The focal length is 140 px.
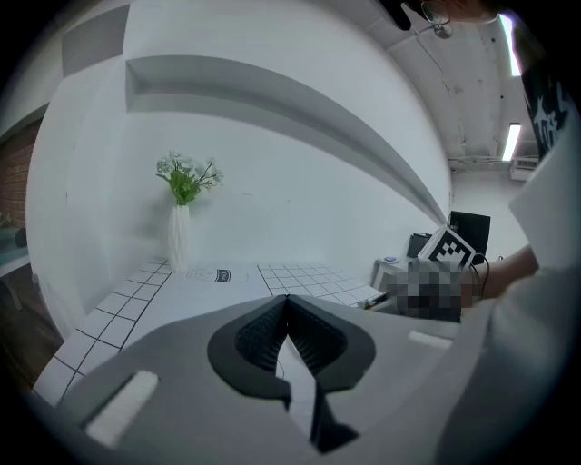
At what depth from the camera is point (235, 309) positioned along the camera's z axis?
0.260 ft

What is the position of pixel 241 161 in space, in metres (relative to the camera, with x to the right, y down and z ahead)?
(-0.180, -0.265, 0.470)

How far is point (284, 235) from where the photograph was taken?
0.59m

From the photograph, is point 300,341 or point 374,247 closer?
point 300,341

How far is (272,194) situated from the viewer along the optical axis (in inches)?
21.33

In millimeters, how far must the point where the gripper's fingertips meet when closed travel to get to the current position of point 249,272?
400

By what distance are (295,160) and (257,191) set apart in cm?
22.1

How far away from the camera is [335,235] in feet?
2.36

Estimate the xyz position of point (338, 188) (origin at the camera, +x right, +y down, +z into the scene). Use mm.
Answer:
(256, -225, 680)

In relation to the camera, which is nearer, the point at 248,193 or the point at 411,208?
the point at 248,193

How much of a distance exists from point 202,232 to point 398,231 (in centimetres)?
147.4

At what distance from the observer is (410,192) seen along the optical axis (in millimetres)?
1126

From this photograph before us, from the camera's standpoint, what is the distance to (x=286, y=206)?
1.884ft

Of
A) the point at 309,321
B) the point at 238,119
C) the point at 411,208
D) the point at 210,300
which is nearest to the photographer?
the point at 309,321

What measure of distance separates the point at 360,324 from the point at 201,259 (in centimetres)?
54.7

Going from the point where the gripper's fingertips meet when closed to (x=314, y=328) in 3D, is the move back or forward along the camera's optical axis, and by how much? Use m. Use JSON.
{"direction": "back", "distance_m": 0.037}

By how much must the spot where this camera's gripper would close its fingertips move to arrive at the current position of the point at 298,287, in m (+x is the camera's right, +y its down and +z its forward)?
(0.020, 0.126, 0.307)

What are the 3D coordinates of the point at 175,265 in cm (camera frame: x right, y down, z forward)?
(-34.8, 10.6, 34.2)

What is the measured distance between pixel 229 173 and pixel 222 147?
0.10 metres

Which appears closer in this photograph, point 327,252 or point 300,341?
point 300,341

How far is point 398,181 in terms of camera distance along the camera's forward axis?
969mm

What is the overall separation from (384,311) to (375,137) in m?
0.83

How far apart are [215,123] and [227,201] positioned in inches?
12.24

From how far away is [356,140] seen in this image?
67.5cm

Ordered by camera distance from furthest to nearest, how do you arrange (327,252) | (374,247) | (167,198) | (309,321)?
(374,247)
(327,252)
(167,198)
(309,321)

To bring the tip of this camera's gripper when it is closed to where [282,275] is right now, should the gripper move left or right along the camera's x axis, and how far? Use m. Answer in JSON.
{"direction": "left", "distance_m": 0.033}

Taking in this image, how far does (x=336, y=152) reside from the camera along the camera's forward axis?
644 mm
